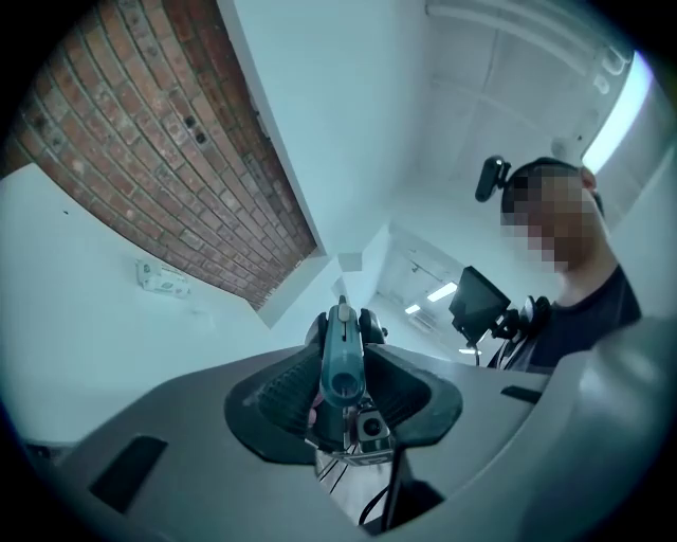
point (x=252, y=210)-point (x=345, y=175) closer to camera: point (x=252, y=210)
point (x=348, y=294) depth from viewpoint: 101.0 in
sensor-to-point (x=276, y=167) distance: 25.5 in
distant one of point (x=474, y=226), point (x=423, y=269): point (x=423, y=269)
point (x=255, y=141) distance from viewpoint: 19.4 in
